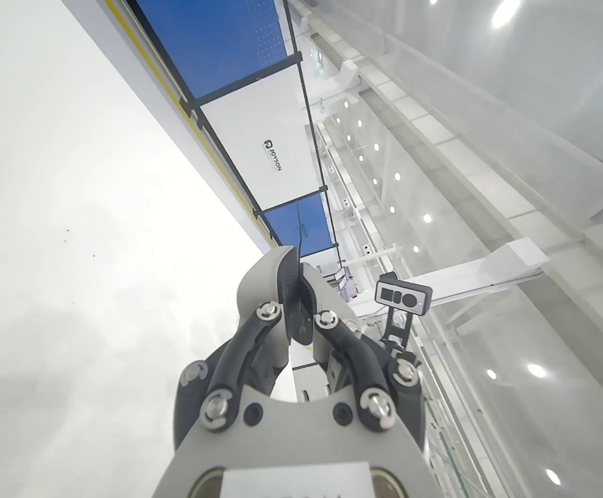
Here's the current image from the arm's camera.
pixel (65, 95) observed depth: 22.0 centimeters
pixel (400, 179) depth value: 444.2 centimeters
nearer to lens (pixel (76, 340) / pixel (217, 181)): Pixel (76, 340)
